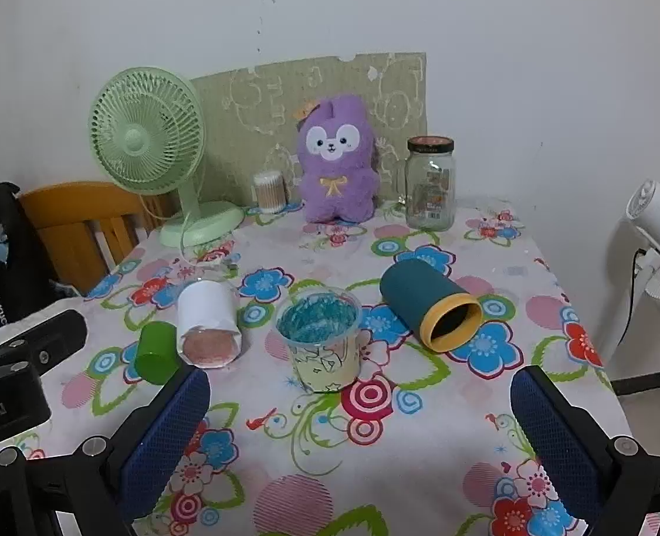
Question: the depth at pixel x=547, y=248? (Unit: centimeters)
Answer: Roughly 71.7 centimeters.

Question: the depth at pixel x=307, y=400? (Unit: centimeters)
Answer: Roughly 32.2 centimeters.

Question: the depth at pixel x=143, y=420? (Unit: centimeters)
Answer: Roughly 8.0 centimeters.

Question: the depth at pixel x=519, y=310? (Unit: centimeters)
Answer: Roughly 38.6 centimeters.

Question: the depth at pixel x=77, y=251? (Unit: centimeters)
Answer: Roughly 89.8 centimeters.

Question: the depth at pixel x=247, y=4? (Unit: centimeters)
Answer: Roughly 55.2 centimeters.

